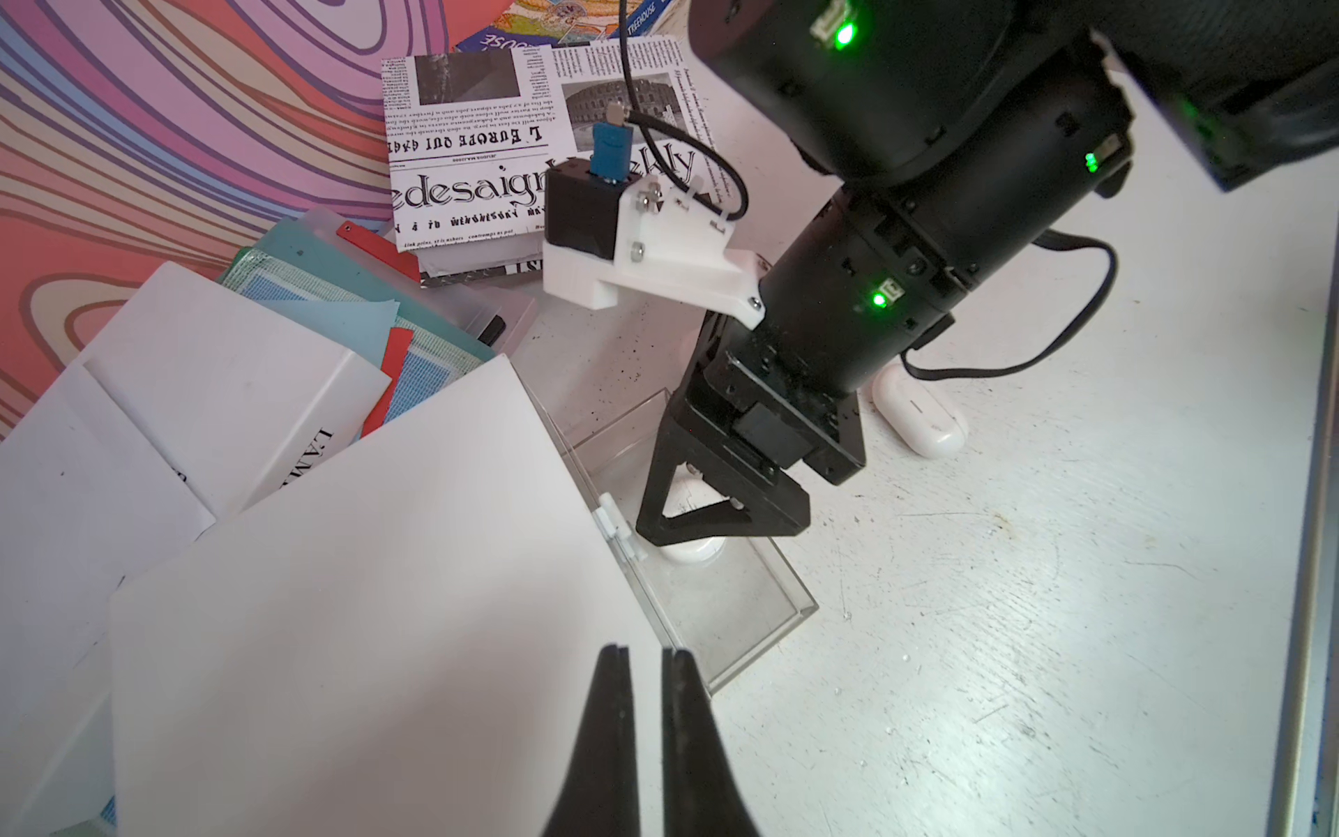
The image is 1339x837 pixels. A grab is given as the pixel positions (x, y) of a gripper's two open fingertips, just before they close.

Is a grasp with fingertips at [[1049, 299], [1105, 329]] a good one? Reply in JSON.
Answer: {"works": true}

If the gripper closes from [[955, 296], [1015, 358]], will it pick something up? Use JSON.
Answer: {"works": false, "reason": "misses"}

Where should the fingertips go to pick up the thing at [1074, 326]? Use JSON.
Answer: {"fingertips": [[1055, 303], [1098, 327]]}

